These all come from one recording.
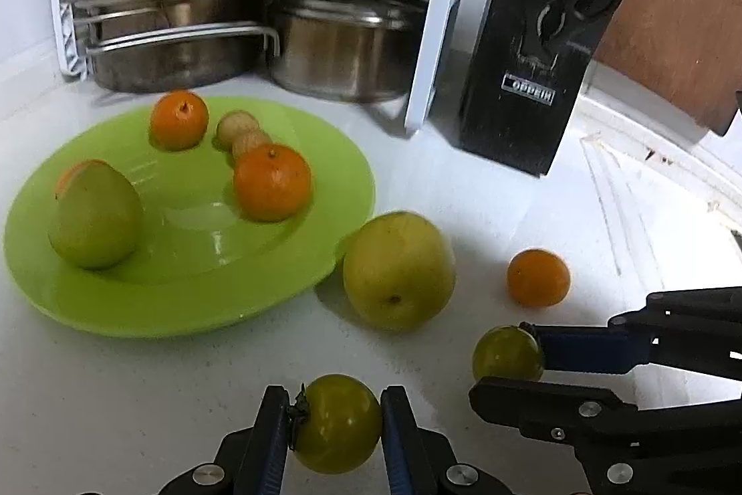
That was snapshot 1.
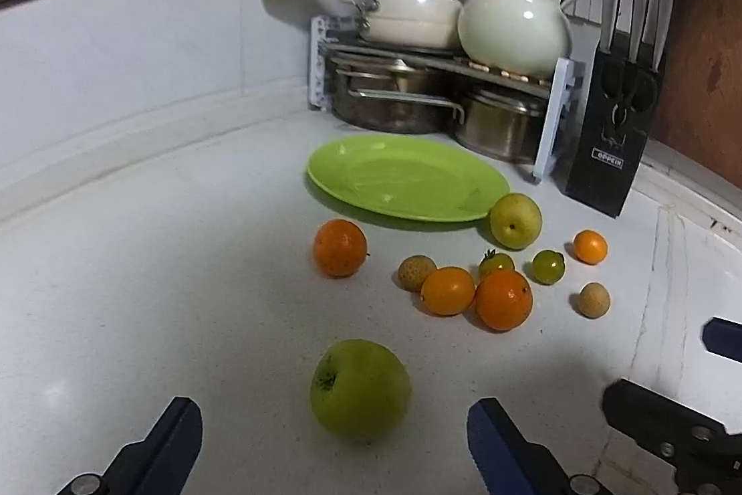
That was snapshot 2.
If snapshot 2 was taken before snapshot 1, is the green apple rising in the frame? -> yes
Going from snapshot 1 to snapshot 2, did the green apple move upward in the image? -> no
